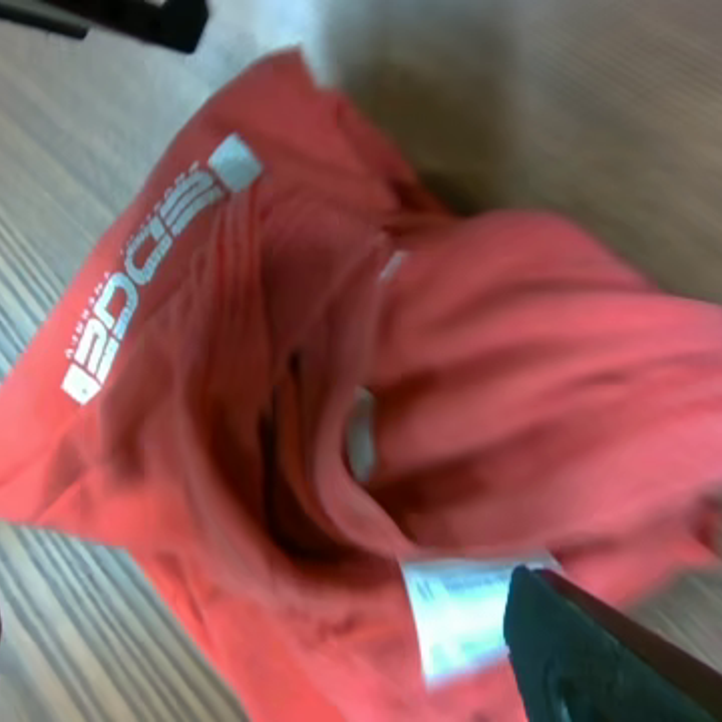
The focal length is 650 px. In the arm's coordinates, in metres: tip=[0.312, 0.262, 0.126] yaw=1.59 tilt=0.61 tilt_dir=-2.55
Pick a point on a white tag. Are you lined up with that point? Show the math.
White tag: pixel (458, 588)
Spot straight below the gripper: (356, 529)
Offset right in the image ~ 0.022 m
Offset up in the image ~ -0.013 m
Image right, in the arm's axes = (cos(yaw), sin(yaw)) = (cos(1.59), sin(1.59)) = (-0.019, 1.000)
Image up, in the arm's axes = (-sin(yaw), cos(yaw)) = (-1.000, -0.019)
Move = offset right * image right + offset up * image up = 0.022 * (-0.019, 1.000) + (-0.013) * (-1.000, -0.019) = (0.013, 0.022) m
New position = tip + move = (0.312, 0.262) + (0.013, 0.022) = (0.325, 0.284) m
Distance to move = sqrt(0.013**2 + 0.022**2) = 0.026 m
Lined up (within 0.02 m)? 0.026 >= 0.02, so no
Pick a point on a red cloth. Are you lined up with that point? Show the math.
Red cloth: pixel (586, 402)
Spot straight below the gripper: (356, 529)
Offset right in the image ~ 0.050 m
Offset up in the image ~ 0.029 m
Image right, in the arm's axes = (cos(yaw), sin(yaw)) = (cos(1.59), sin(1.59)) = (-0.019, 1.000)
Image up, in the arm's axes = (-sin(yaw), cos(yaw)) = (-1.000, -0.019)
Move = offset right * image right + offset up * image up = 0.050 * (-0.019, 1.000) + 0.029 * (-1.000, -0.019) = (-0.030, 0.049) m
New position = tip + move = (0.312, 0.262) + (-0.030, 0.049) = (0.282, 0.311) m
Distance to move = sqrt((-0.030)**2 + 0.049**2) = 0.057 m
Lined up (within 0.02 m)? 0.057 >= 0.02, so no
